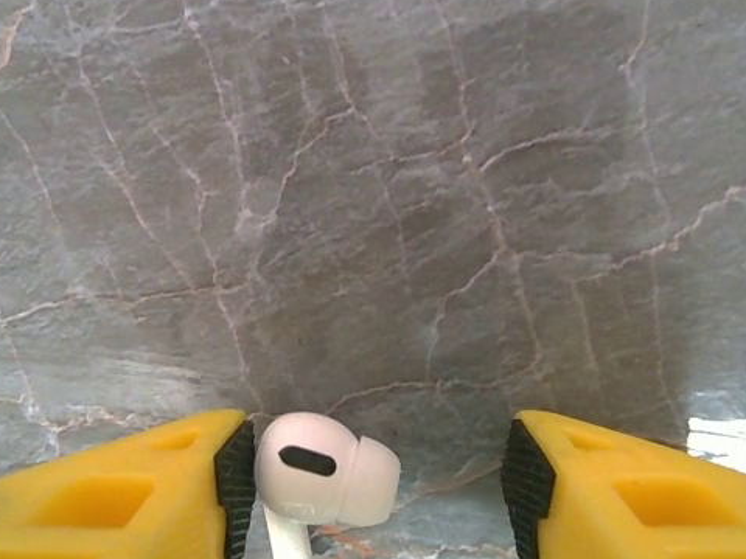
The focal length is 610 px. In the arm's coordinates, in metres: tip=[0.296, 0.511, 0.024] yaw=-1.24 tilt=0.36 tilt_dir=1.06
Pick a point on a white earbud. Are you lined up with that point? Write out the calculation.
White earbud: at (317, 474)
Going straight down, the gripper lands at: (383, 437)
Offset right in the image ≈ -0.007 m
Offset up in the image ≈ -0.002 m
Image right, in the arm's axes = (cos(yaw), sin(yaw)) = (cos(-1.24), sin(-1.24)) = (0.325, -0.946)
Image up, in the arm's axes = (-sin(yaw), cos(yaw)) = (0.946, 0.325)
Move = offset right · image right + offset up · image up = -0.007 · (0.325, -0.946) + (-0.002) · (0.946, 0.325) = (-0.004, 0.006) m
New position = tip + move = (0.296, 0.511) + (-0.004, 0.006) = (0.292, 0.517) m
Length of the move = √((-0.004)² + 0.006²) = 0.007 m
Lined up (within 0.02 m)? 0.007 < 0.02, so yes
